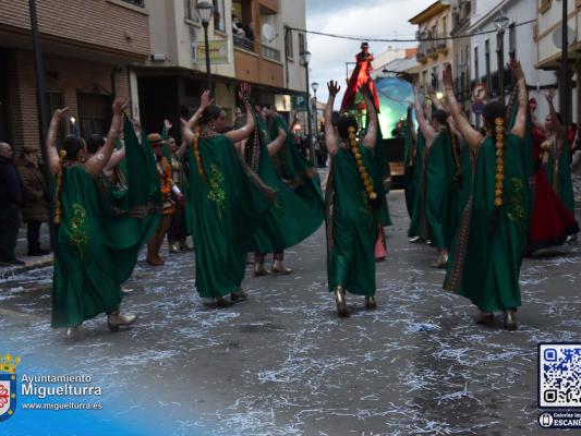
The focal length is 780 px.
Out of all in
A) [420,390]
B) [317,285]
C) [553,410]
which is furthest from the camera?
[317,285]

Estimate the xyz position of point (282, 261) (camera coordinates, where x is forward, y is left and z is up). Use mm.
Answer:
(9406, 92, -520)

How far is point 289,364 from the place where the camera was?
5324 millimetres

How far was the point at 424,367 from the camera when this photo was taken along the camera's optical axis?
513 centimetres

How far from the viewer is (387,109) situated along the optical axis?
2655cm

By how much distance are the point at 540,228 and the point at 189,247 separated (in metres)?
5.15

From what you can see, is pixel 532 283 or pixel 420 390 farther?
pixel 532 283

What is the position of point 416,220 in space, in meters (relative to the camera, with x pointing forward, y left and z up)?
(10.03, -1.63, -0.04)

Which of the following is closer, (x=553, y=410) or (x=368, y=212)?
(x=553, y=410)

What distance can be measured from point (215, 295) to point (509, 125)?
2994 mm

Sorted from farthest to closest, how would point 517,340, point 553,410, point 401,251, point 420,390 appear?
1. point 401,251
2. point 517,340
3. point 420,390
4. point 553,410

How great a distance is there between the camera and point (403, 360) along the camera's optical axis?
5.32 metres

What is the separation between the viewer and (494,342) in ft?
18.5

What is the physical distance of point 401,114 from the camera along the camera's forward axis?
2644cm

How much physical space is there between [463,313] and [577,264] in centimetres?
284

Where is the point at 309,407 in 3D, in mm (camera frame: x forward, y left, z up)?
(4473, -106, -1087)

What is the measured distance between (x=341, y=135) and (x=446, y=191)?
2785 mm

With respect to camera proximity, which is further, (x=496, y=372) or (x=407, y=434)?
(x=496, y=372)

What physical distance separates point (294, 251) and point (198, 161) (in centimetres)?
398

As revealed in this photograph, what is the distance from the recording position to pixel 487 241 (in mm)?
5958

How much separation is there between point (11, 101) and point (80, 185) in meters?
10.2

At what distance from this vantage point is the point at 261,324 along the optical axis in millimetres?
6551

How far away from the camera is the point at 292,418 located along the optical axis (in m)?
4.32
